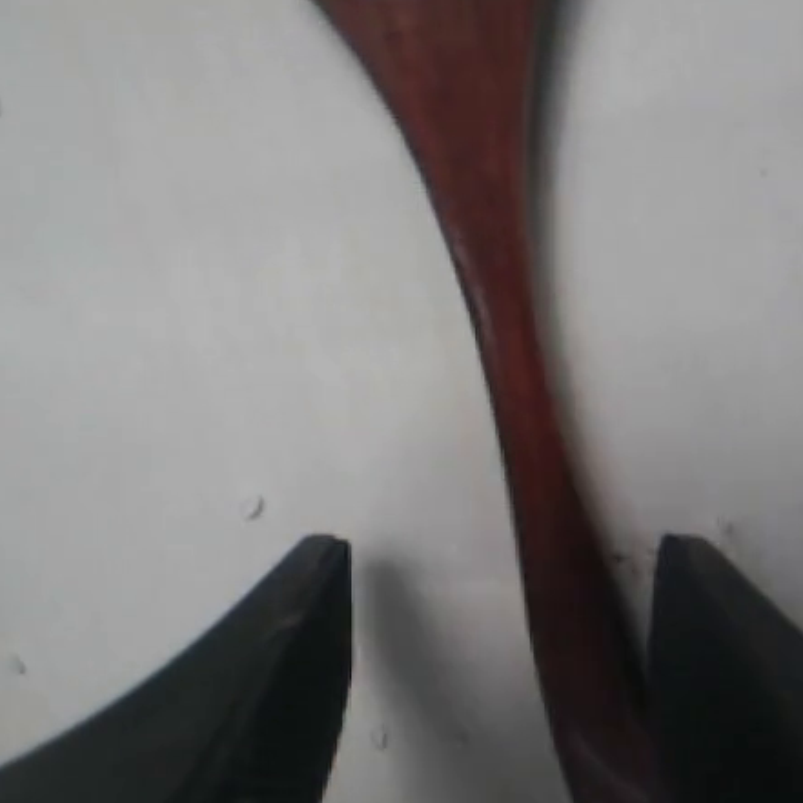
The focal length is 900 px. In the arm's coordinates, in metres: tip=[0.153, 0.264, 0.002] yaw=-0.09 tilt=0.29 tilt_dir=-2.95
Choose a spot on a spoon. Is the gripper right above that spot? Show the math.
Spoon: pixel (439, 33)
Where the gripper would land: (515, 582)
Offset right in the image ≈ -0.009 m
Offset up in the image ≈ 0.070 m
Image right, in the arm's axes = (cos(yaw), sin(yaw)) = (cos(-0.09), sin(-0.09)) = (0.996, -0.090)
Image up, in the arm's axes = (-sin(yaw), cos(yaw)) = (0.090, 0.996)
Move = offset right × image right + offset up × image up = -0.009 × (0.996, -0.090) + 0.070 × (0.090, 0.996) = (-0.003, 0.071) m
Target = tip + move = (0.153, 0.264) + (-0.003, 0.071) = (0.150, 0.335) m
Length of the move = √((-0.003)² + 0.071²) = 0.071 m
Lined up (within 0.02 m)? 0.071 ≥ 0.02, so no
